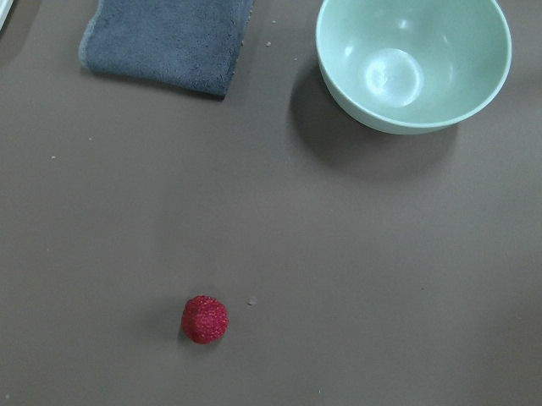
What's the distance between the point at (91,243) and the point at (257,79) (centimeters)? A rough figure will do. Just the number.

19

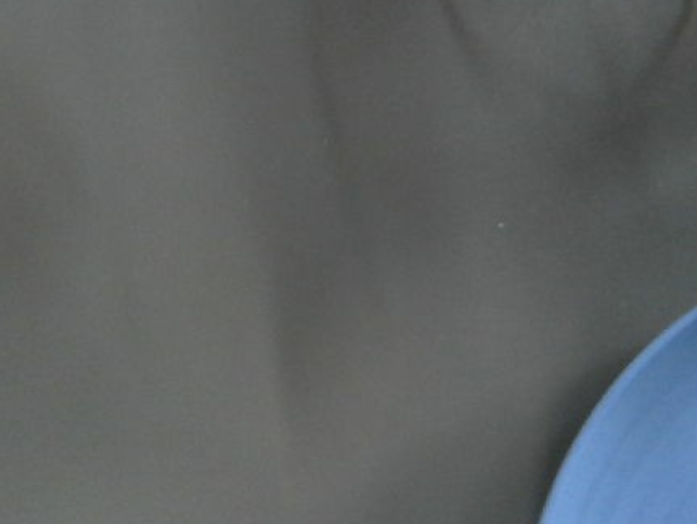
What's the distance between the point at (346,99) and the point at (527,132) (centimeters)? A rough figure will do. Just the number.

5

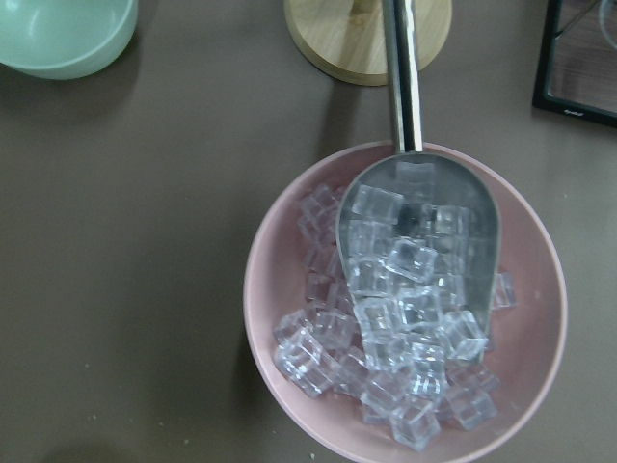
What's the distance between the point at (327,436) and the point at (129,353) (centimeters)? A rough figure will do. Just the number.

20

